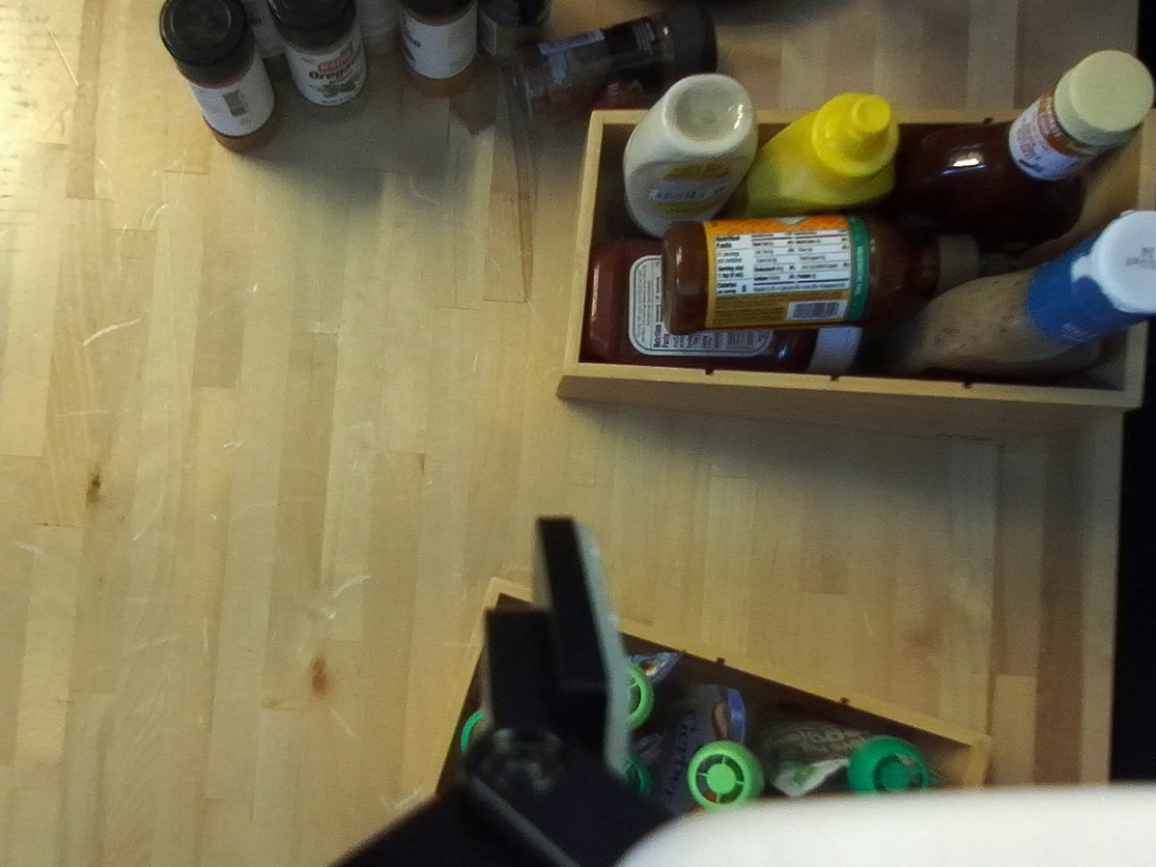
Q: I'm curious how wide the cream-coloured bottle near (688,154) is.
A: 0.057 m
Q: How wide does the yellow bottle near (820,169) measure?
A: 0.045 m
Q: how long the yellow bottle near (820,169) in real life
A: 0.067 m
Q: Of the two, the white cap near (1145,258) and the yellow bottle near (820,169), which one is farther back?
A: the yellow bottle
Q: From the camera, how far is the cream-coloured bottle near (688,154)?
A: 0.505 m
